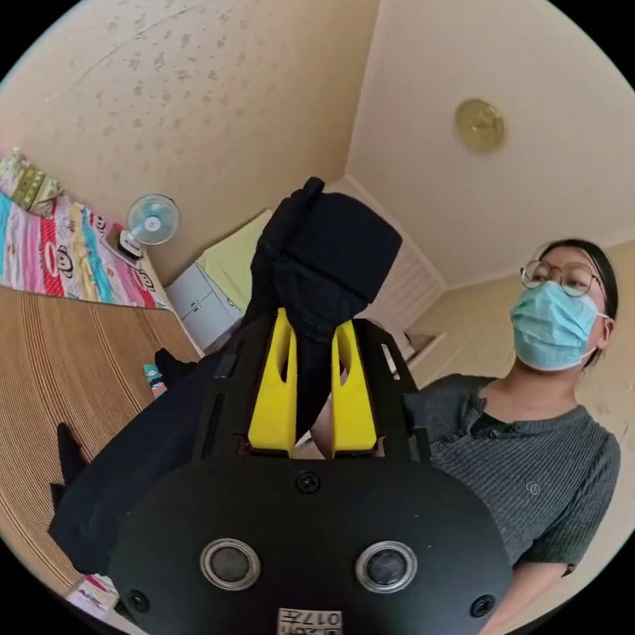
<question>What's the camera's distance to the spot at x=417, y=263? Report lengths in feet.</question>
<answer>9.0</answer>
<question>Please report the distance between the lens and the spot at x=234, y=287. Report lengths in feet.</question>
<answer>7.2</answer>
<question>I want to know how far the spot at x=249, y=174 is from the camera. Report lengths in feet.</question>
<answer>5.6</answer>
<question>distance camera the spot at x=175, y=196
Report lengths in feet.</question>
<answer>4.4</answer>
